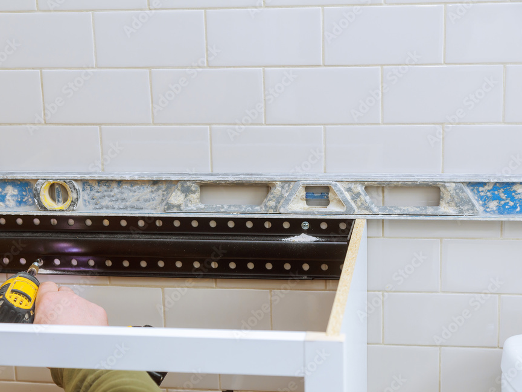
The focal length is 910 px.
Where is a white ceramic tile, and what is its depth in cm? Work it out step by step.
Pixel: (444, 94)
Opposite edges: (384, 98), (502, 92)
Size in pixels = √((502 − 384)² + (98 − 92)²) = 118 px
Physical size ≈ 15.0 cm
Depth = focal length × physical size / size in pixels = 910 × 15.0 / 118 = 115.7 cm
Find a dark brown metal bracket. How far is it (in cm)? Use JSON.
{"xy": [146, 244], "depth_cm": 124.7}
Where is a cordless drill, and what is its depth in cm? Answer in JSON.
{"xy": [16, 298], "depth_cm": 110.8}
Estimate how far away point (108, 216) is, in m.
1.264
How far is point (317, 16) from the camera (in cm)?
116.4
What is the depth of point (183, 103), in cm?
121.5
